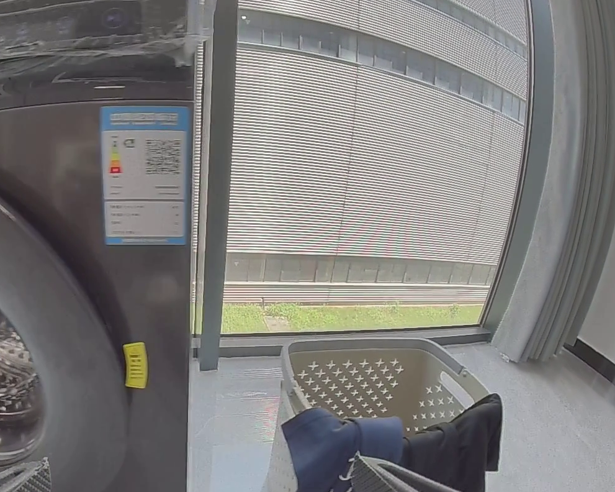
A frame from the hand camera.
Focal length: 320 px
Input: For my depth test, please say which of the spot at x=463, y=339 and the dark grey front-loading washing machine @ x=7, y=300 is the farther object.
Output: spot at x=463, y=339
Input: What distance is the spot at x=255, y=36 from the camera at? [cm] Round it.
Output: 96
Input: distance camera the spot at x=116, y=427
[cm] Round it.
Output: 24
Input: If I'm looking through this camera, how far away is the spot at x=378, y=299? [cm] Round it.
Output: 141
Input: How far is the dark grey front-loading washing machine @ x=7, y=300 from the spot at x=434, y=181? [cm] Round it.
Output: 144
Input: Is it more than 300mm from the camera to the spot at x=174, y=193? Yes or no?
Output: no
